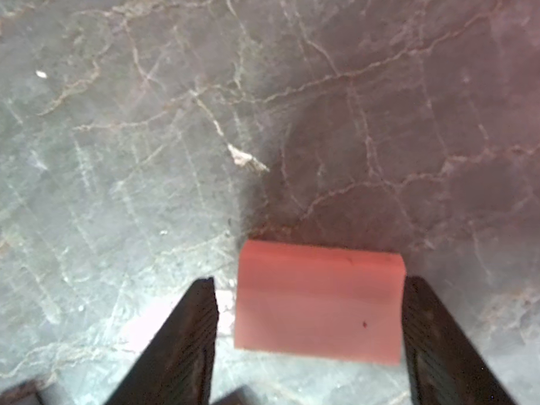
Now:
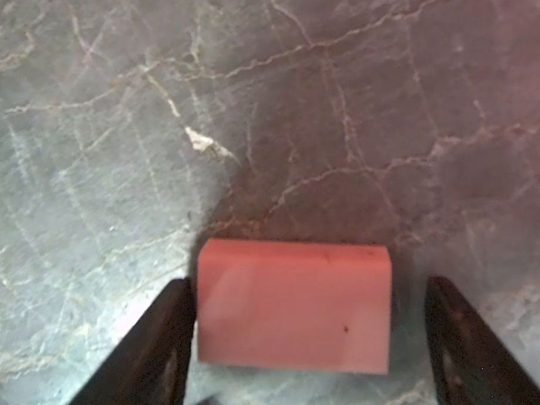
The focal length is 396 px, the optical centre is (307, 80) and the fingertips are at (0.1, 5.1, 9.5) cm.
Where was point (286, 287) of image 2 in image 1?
[317, 285]
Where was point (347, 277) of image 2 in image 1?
[366, 278]
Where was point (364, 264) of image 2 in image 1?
[381, 267]
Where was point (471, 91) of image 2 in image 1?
[476, 117]
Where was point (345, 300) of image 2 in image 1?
[364, 298]
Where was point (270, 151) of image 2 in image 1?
[302, 166]
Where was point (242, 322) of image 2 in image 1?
[272, 318]
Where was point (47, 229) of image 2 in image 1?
[105, 233]
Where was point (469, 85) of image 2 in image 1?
[474, 112]
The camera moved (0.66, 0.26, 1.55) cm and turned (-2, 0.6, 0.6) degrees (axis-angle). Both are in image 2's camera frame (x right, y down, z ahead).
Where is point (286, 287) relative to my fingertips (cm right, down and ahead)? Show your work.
Match in image 1: (317, 285)
Lens distortion: small
With the camera's turn undone = (317, 285) rotated by (2, -0.6, -0.6) degrees = (315, 268)
Parallax in x = 315 - 286 = 29 px
Pixels from centre = 315 - 307 = 8 px
Depth = (focal length * move right - pixels from centre * move ahead) / parallax = (396 * 0.66 - 8 * 1.55) / 29 = (261.36 - 12.4) / 29 = 248.96 / 29 = 8.6 cm
Right of the camera ≈ -0.4 cm
Down from the camera ≈ 4.2 cm
From the fingertips = (right, down, depth) - fingertips = (-0.4, 4.2, 8.6) - (0.1, 5.1, 9.5) = (-0.5, -0.9, -0.9) cm
Between the fingers? maybe
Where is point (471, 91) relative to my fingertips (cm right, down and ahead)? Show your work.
Match in image 1: (476, 117)
Lens distortion: small, but non-square pixels can throw off triangulation
Depth by eye ≈ 9.5 cm
Right of the camera = (x - centre x) * depth / focal length = (471 - 307) * 9.5 / 396 = 3.9 cm
Down from the camera = (y - centre y) * depth / focal length = (91 - 80) * 9.5 / 396 = 0.3 cm
From the fingertips = (right, down, depth) - fingertips = (3.9, 0.3, 9.5) - (0.1, 5.1, 9.5) = (3.8, -4.8, 0.0) cm
Between the fingers? no
